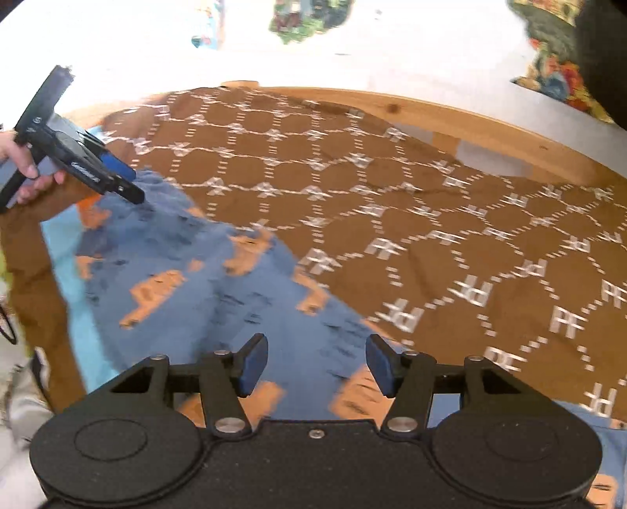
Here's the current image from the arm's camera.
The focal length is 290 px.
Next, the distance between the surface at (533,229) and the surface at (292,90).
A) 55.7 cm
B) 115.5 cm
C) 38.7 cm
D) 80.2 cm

A

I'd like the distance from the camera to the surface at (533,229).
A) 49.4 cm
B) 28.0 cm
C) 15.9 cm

B

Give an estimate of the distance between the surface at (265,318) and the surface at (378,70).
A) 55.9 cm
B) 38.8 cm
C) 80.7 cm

A

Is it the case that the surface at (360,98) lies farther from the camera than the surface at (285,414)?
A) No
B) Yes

B

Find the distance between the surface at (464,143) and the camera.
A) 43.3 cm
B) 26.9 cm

A

